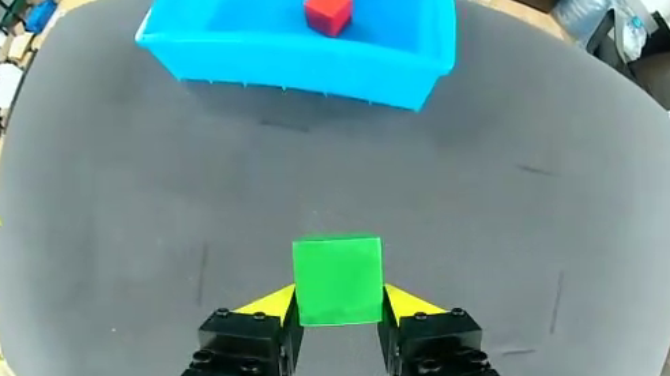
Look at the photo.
Seen from the camera, the small green cube at (337, 277) lies at a depth of 10.3cm.
To fit around the small green cube at (337, 277), the fingers should spread 3.3cm.
